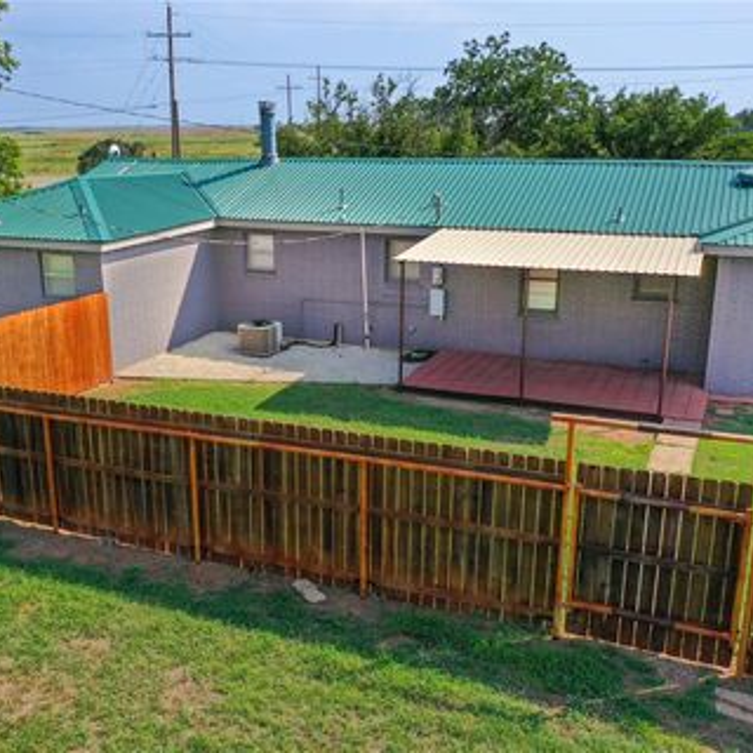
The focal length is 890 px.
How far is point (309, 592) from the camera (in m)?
8.531
